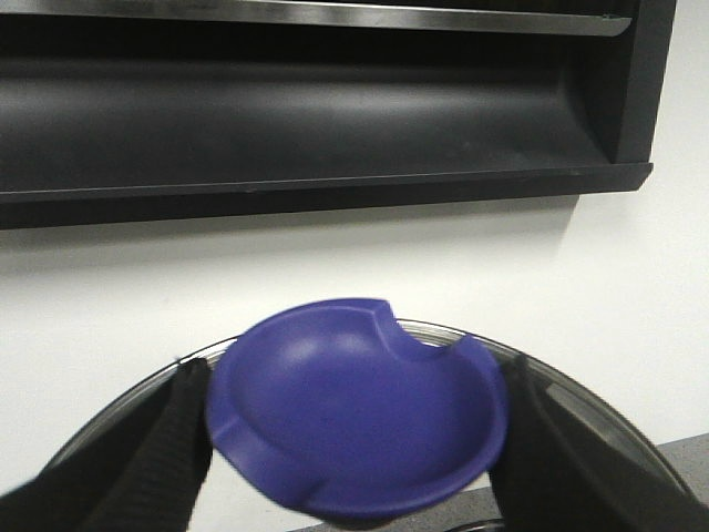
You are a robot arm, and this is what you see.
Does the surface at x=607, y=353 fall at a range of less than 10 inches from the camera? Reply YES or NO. NO.
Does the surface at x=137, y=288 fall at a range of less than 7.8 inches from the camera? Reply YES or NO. NO.
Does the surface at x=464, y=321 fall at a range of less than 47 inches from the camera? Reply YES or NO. YES.
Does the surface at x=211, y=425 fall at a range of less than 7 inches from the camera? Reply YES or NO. YES.
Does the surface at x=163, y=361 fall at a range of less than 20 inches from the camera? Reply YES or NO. YES.
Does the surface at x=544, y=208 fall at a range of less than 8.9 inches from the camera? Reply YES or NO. NO.
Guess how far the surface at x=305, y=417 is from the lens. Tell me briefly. Looks like 4.1 inches.
